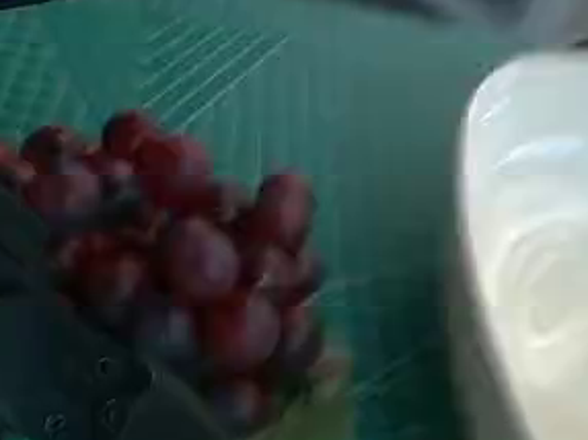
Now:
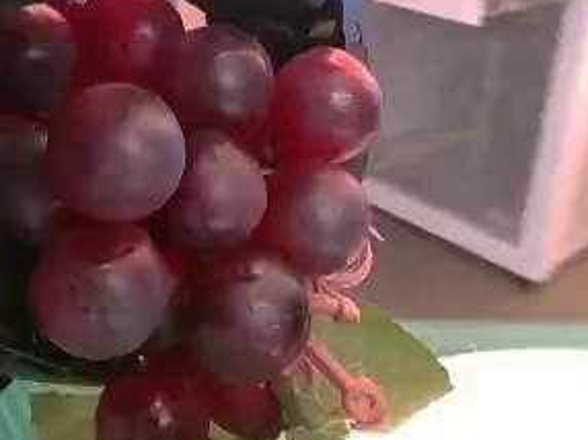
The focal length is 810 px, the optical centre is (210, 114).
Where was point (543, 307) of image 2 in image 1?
hidden
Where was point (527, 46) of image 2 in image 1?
out of view
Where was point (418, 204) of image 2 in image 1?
out of view
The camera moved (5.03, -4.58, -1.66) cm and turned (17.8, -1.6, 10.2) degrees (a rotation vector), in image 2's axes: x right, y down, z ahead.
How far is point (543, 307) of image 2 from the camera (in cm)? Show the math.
Match in image 1: hidden, so can't triangulate
Depth ~ 187.9 cm
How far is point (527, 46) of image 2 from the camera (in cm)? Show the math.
Match in image 1: out of view, so can't triangulate
Depth ~ 177.8 cm
